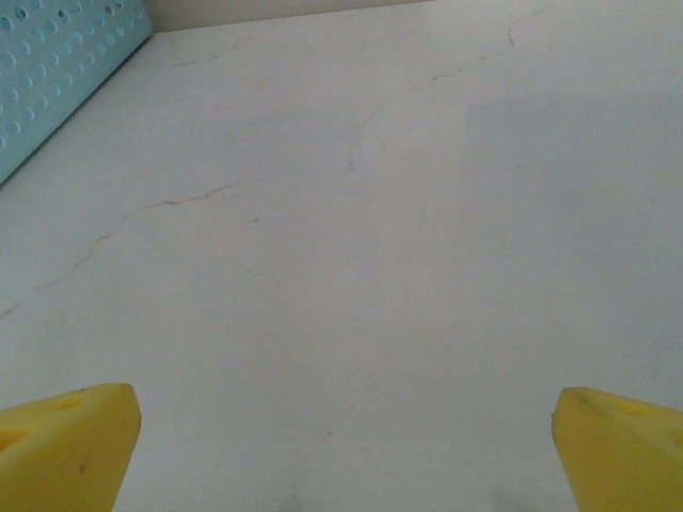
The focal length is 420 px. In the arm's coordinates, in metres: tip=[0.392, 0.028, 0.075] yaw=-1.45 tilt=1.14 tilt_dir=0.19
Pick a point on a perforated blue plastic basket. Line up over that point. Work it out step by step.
Perforated blue plastic basket: at (77, 58)
Going straight down, the gripper lands at: (371, 467)
Offset right in the picture ≈ -0.214 m
Offset up in the picture ≈ 0.287 m
Picture right, in the arm's axes = (cos(yaw), sin(yaw)) = (cos(-1.45), sin(-1.45)) = (0.121, -0.993)
Picture up, in the arm's axes = (-sin(yaw), cos(yaw)) = (0.993, 0.121)
Move = offset right × picture right + offset up × picture up = -0.214 × (0.121, -0.993) + 0.287 × (0.993, 0.121) = (0.259, 0.247) m
Target = tip + move = (0.392, 0.028) + (0.259, 0.247) = (0.651, 0.275) m
Length of the move = √(0.259² + 0.247²) = 0.358 m
Lined up to begin with (within 0.02 m)? 0.358 ≥ 0.02, so no
